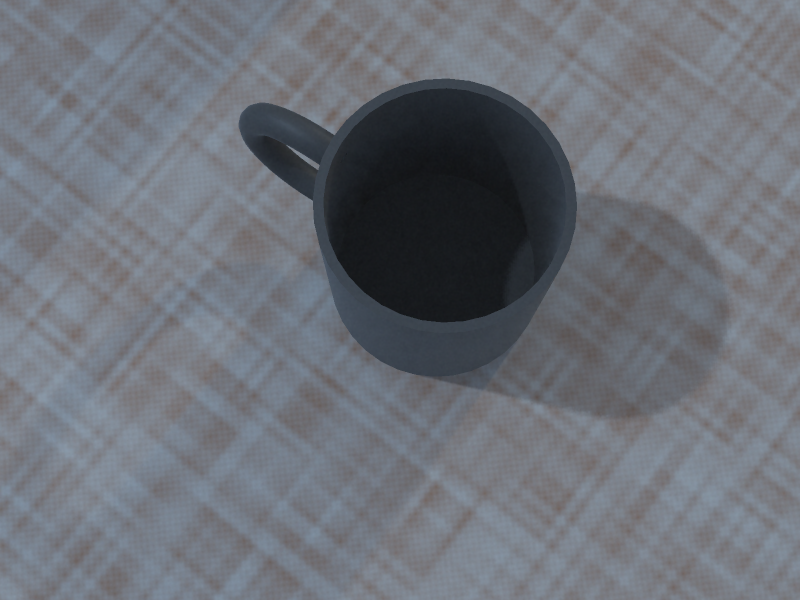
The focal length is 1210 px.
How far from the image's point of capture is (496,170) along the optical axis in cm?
40.5

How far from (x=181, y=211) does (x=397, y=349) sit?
10.5 centimetres

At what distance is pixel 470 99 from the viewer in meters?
0.356

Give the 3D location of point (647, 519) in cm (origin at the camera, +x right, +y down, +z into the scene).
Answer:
(8.4, 7.4, 41.0)

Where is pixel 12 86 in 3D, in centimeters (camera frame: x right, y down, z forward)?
(-14.1, -7.8, 44.1)

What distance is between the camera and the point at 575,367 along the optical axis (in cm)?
42.0

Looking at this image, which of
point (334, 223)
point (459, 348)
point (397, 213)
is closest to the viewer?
point (459, 348)

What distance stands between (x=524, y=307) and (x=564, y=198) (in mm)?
35

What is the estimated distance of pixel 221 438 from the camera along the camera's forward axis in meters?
0.415

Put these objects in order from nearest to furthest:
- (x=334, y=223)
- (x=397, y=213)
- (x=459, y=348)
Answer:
(x=459, y=348), (x=334, y=223), (x=397, y=213)

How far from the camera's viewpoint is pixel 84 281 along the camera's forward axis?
426 millimetres

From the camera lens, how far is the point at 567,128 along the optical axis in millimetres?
438

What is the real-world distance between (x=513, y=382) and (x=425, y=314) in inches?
1.51

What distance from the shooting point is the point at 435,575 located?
406mm

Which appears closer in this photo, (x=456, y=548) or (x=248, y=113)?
(x=248, y=113)

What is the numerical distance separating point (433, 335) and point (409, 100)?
70mm

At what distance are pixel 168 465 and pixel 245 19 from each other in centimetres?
16.5

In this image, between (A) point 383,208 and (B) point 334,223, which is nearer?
(B) point 334,223

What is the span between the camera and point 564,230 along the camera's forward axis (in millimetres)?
341

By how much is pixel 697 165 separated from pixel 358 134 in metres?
0.143

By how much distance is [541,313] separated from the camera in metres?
0.424

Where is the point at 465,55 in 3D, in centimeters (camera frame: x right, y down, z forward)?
(2.4, -9.0, 44.4)
